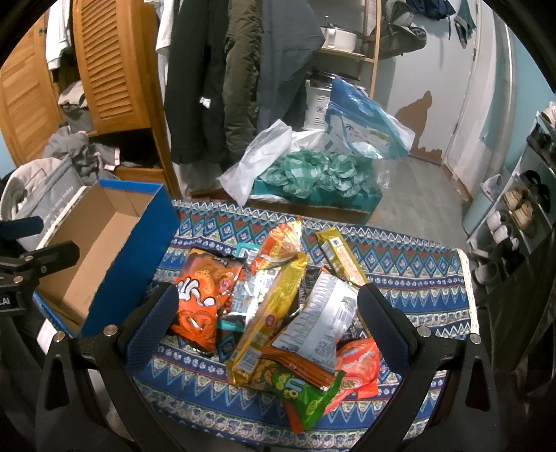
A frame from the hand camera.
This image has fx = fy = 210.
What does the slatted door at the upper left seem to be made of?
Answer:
Wood
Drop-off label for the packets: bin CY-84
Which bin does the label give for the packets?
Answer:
The label gives bin CY-84 for the packets.
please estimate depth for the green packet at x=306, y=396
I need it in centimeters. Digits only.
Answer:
17.5
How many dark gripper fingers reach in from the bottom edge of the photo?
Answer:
Two dark gripper fingers reach in from the bottom edge.
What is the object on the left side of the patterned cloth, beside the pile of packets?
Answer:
It is an open, empty box with a blue outside and a brown inside.
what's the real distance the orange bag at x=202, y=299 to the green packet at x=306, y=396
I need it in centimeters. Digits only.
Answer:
18.8
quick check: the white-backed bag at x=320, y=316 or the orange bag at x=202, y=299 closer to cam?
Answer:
white-backed bag
